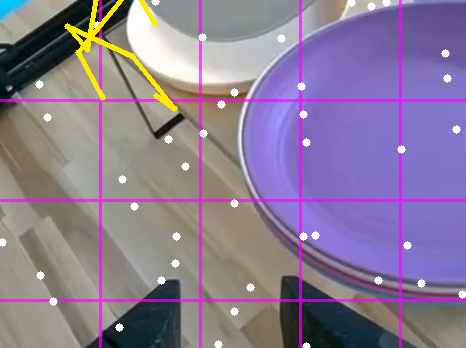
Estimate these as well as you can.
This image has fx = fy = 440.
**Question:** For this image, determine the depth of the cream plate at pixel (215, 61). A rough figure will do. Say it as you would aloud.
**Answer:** fifteen inches

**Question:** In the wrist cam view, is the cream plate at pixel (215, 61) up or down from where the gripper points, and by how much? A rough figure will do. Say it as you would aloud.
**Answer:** two inches up

